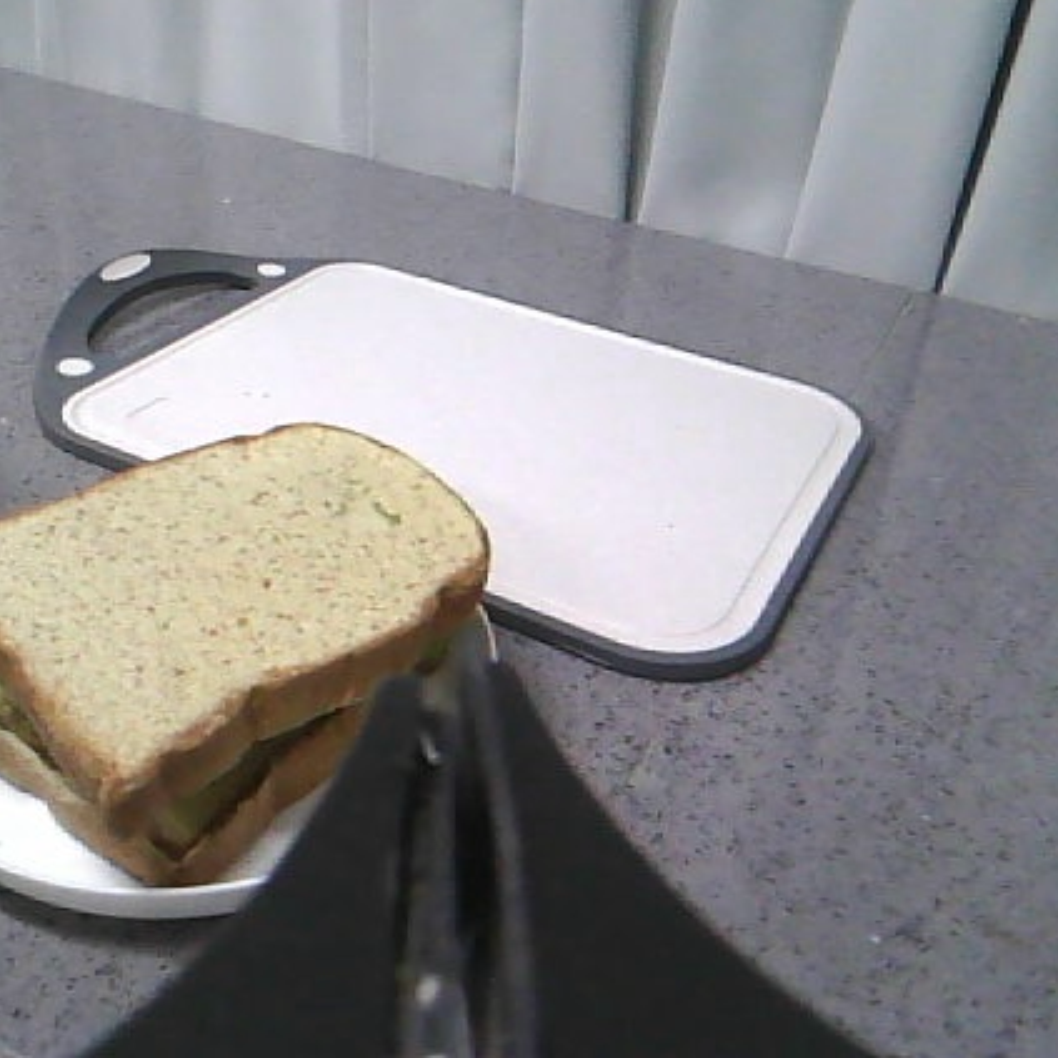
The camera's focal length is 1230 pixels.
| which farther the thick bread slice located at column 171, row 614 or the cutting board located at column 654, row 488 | cutting board |
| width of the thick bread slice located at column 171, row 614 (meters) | 0.14 |
